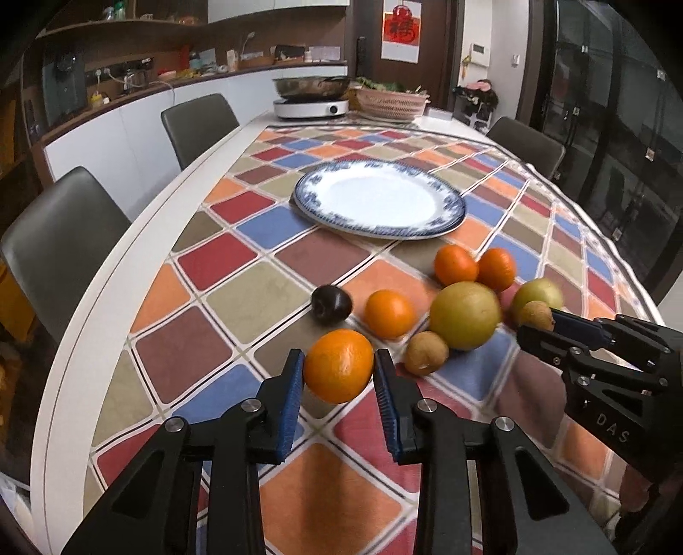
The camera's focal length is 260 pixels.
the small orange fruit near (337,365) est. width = 3 centimeters
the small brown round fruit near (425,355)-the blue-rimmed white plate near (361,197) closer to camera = the small brown round fruit
